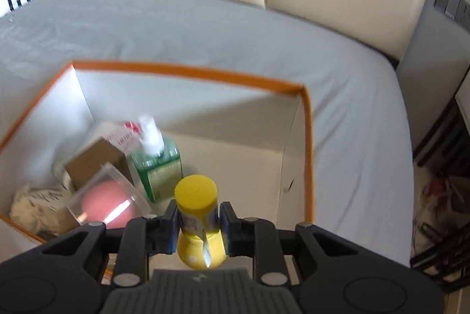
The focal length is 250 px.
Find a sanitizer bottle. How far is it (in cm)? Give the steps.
Pixel: (158, 162)
Edges: (135, 165), (177, 147)
Size in the image = √((177 − 135)² + (165 − 147)²) = 46 px
Real size ≈ 4.5 cm
Depth = focal length × real size / size in the image = 250 × 4.5 / 46 = 24.5 cm
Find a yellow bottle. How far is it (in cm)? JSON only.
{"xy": [200, 246], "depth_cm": 13.1}
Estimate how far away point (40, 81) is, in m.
0.47
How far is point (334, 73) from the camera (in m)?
0.47
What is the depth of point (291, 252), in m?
0.09
